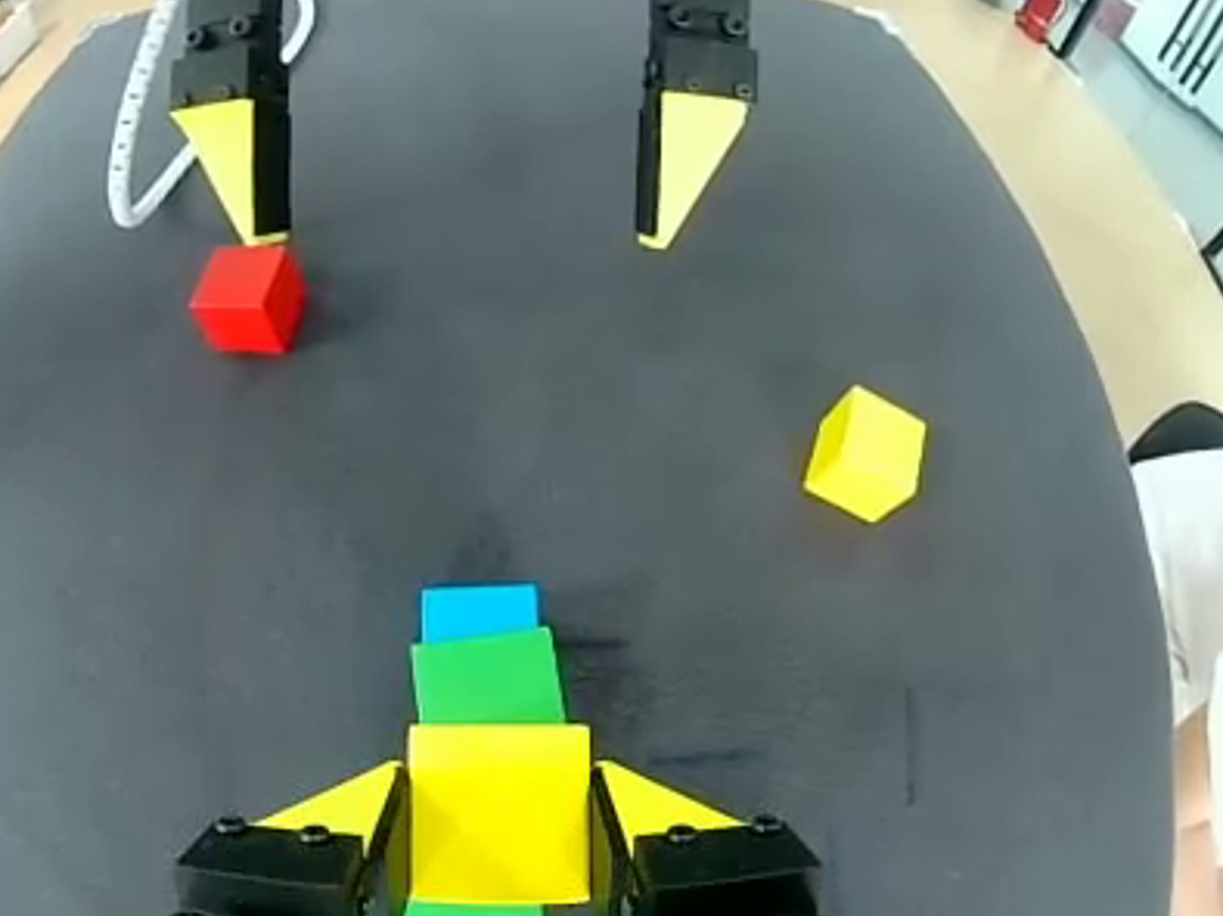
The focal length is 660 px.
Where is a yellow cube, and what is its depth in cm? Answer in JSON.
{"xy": [864, 470], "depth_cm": 19.2}
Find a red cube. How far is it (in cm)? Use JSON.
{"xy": [249, 290], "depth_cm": 20.4}
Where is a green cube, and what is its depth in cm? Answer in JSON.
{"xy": [498, 678], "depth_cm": 13.4}
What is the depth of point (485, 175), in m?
0.262
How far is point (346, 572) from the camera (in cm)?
20.1
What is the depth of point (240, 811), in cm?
17.5
